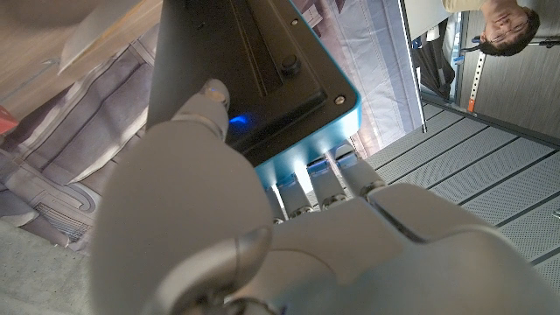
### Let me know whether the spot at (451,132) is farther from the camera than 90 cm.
yes

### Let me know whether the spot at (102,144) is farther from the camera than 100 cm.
no

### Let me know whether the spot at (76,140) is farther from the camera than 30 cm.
yes

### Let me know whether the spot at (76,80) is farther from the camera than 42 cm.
yes

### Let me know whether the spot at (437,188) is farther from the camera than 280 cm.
no

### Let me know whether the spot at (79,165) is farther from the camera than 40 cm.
yes

